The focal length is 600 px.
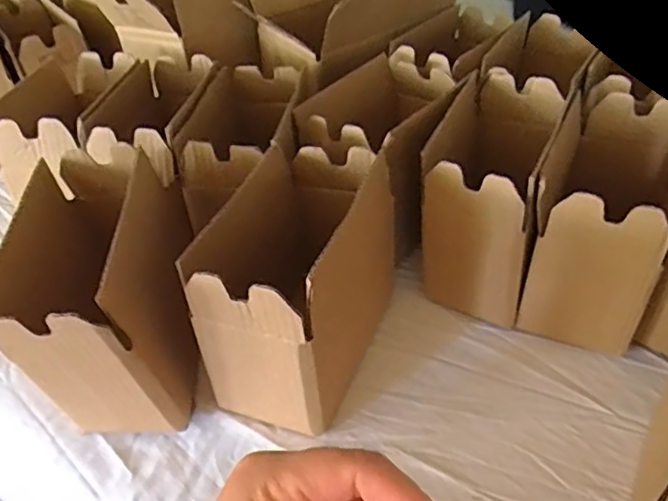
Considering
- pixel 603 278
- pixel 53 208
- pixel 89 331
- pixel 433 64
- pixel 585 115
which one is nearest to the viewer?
pixel 89 331

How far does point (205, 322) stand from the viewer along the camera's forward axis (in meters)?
0.451

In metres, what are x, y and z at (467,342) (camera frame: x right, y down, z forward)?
(0.130, 0.090, 0.582)

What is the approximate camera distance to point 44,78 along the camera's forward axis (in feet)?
2.374

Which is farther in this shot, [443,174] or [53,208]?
[53,208]

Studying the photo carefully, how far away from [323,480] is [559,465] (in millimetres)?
322

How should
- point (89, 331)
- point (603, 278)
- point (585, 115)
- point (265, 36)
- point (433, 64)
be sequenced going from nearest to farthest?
point (89, 331)
point (603, 278)
point (585, 115)
point (433, 64)
point (265, 36)

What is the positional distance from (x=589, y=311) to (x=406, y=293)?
189 millimetres

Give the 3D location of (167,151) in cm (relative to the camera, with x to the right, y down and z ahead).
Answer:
(-16.3, -9.7, 58.9)

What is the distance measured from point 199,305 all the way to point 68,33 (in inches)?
24.85

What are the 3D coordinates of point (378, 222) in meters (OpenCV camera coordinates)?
(0.040, -0.025, 0.541)

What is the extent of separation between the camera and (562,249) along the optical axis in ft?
1.652

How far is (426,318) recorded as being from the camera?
61.3cm

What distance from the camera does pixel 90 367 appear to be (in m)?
0.439

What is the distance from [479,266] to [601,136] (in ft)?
0.656

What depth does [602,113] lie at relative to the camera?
1.985ft

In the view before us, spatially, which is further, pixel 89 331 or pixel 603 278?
pixel 603 278

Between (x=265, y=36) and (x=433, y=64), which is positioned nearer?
(x=433, y=64)

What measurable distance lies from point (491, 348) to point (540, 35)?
0.441 meters

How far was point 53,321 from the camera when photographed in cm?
40.3

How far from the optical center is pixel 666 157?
61.3cm

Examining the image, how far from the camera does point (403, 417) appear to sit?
51.4 centimetres

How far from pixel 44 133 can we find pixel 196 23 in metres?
0.263
